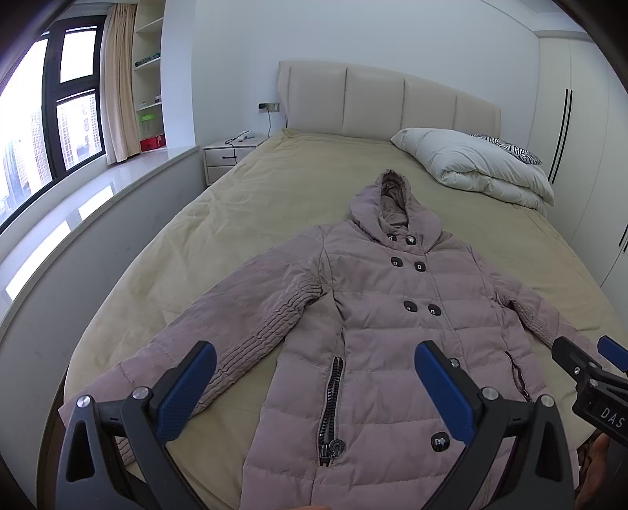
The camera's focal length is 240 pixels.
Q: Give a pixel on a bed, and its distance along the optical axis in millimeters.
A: (243, 204), 647 mm
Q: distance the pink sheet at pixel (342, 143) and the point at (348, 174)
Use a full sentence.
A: I can't answer that: there isn't a pink sheet in the photo.
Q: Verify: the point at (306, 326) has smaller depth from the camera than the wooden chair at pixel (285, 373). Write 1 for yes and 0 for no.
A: There isn't a wooden chair in this view.
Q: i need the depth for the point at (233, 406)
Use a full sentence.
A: The depth of the point at (233, 406) is 250 mm.
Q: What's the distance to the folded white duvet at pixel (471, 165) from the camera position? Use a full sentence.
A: From the look of it, the folded white duvet at pixel (471, 165) is 821 mm from the camera.
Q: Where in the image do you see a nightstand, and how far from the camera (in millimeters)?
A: (228, 153), 1578 mm
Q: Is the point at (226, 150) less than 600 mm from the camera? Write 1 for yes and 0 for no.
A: 0
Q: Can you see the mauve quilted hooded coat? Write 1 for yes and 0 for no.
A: 1
